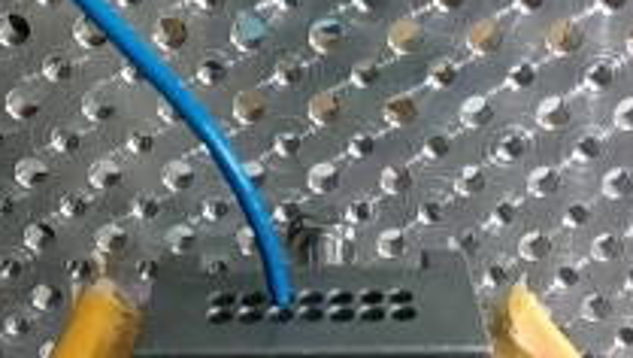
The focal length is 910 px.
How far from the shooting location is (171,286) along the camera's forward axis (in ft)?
0.380

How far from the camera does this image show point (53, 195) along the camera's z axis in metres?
0.253

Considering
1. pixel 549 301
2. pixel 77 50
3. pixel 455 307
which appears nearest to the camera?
pixel 455 307

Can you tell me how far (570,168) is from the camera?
0.819 feet

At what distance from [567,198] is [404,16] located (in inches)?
2.74

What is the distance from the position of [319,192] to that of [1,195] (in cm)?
8.9

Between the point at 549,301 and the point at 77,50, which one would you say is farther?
the point at 549,301

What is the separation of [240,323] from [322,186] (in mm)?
144

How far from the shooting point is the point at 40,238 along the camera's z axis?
26.2 cm

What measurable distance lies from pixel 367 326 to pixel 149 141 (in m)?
0.153

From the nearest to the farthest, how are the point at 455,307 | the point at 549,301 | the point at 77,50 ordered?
the point at 455,307
the point at 77,50
the point at 549,301

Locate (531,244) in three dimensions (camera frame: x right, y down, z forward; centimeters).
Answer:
(6.2, 1.9, 26.4)

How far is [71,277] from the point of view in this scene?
10.40 inches

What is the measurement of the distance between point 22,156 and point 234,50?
0.217ft

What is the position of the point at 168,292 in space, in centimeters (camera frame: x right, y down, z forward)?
(-1.9, 1.4, 11.5)

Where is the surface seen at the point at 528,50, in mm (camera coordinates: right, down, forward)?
(54, -33, 236)

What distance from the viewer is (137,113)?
24.3cm

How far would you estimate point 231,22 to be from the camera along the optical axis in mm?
233

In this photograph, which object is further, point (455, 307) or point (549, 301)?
point (549, 301)

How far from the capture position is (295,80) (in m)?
0.240

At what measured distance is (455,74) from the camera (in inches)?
9.38

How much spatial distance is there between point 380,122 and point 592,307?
8.8 centimetres

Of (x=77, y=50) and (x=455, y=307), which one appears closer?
(x=455, y=307)
